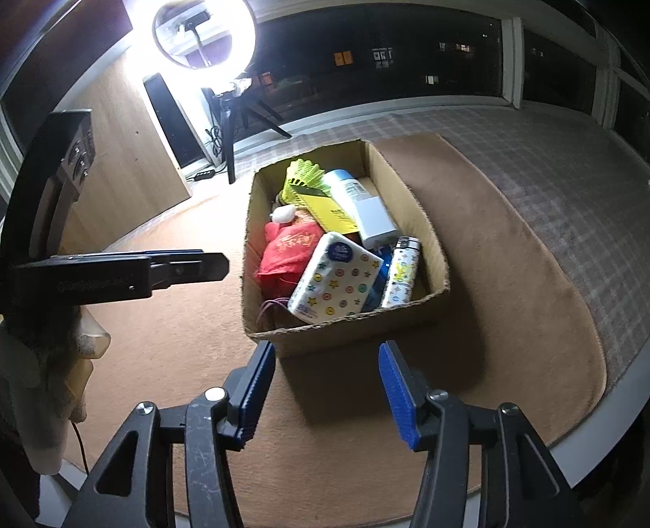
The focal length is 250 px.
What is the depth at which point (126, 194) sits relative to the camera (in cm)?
42.3

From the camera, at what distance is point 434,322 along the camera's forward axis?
0.21m

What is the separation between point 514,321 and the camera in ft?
0.62

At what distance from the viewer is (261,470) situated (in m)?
0.17

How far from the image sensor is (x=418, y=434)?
0.06 m

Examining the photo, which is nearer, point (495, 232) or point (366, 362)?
point (366, 362)

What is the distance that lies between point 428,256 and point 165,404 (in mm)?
324

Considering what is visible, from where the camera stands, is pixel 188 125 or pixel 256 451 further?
pixel 188 125

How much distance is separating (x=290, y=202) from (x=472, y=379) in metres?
0.28

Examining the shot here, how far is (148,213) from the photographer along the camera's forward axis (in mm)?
472

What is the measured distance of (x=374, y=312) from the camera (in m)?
0.16

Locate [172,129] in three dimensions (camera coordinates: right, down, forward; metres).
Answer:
(-0.378, -0.372, 0.448)

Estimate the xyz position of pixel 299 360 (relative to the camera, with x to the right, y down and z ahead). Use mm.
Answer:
(-25, 74, 223)

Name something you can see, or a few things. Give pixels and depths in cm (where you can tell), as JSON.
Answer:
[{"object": "tripod", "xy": [228, 133], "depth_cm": 40.4}, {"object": "wooden panel", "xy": [122, 162]}, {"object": "tissue pack", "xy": [337, 282], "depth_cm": 19.3}, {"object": "cardboard box", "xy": [345, 323], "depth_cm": 16.9}, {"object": "white bottle", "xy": [349, 189], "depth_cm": 28.2}]

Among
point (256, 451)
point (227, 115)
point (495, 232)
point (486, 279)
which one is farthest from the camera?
point (227, 115)

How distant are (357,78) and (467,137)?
0.967 feet

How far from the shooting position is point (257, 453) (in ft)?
0.59

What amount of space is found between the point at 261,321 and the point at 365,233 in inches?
4.82
